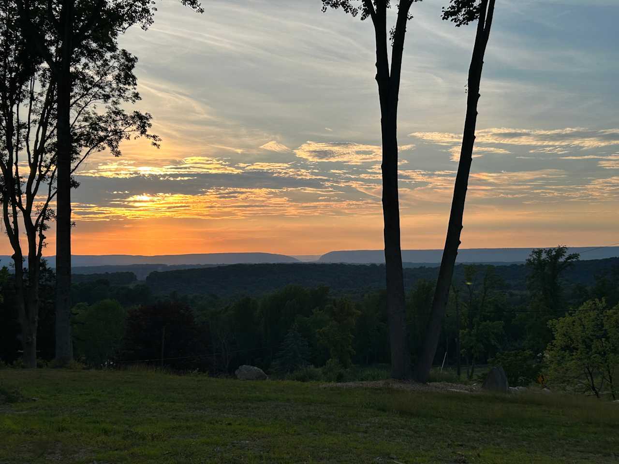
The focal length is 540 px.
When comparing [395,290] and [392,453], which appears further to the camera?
[395,290]

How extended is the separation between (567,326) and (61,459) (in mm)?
43464

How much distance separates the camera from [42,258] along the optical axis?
95.8ft

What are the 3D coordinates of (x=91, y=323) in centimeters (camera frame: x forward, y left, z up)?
(7181, 2896, -1209)

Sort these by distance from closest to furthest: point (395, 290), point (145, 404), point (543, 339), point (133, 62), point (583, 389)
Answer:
point (145, 404)
point (395, 290)
point (133, 62)
point (583, 389)
point (543, 339)

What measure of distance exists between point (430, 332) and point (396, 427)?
7.54 metres

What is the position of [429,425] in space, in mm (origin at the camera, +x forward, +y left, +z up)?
(10039, -2228, -3582)

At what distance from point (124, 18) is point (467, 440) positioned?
20.3 meters

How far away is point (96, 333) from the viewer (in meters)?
71.4

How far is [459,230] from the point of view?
16.8 meters

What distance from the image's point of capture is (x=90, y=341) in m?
71.7

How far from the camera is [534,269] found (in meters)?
61.8

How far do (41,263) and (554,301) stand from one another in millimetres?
53407

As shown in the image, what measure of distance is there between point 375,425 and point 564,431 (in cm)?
373

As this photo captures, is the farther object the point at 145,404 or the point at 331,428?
the point at 145,404

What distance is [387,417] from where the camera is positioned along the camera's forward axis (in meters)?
10.6

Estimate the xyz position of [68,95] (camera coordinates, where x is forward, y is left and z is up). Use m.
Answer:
(20.31, 9.03, 5.11)

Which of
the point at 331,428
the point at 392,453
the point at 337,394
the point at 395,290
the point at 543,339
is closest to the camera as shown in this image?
the point at 392,453

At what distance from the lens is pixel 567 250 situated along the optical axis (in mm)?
60781

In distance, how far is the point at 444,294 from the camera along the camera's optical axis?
1673cm

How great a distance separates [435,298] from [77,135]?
1644 cm

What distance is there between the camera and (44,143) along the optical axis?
23016 millimetres

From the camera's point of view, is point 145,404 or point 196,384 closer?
point 145,404
